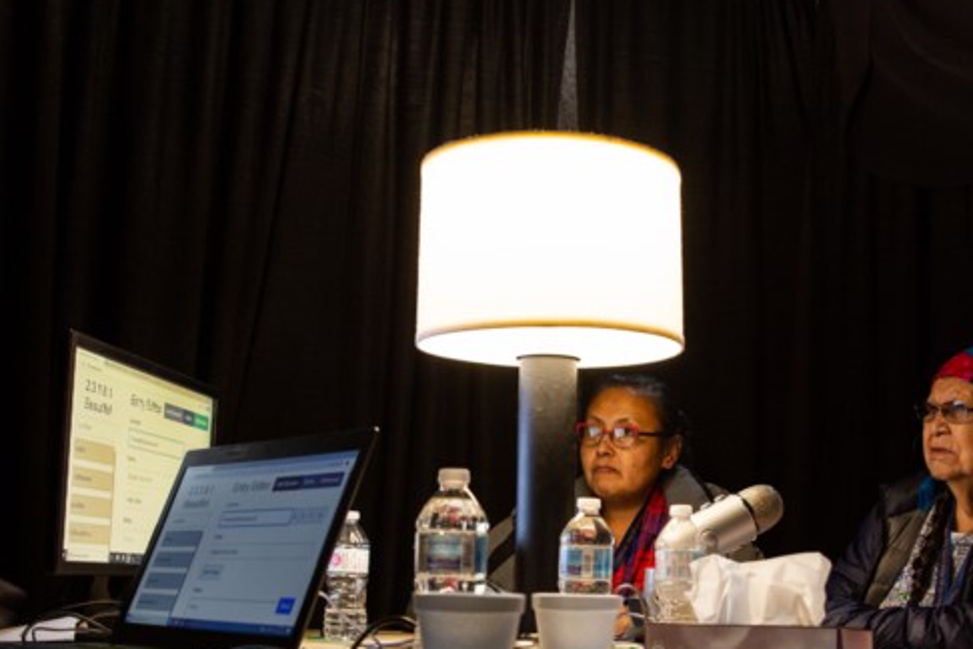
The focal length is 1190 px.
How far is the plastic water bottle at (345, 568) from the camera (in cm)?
274.2
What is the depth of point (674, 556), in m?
1.964
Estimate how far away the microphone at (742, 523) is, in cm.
208.2
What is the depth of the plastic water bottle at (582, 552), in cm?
250.2
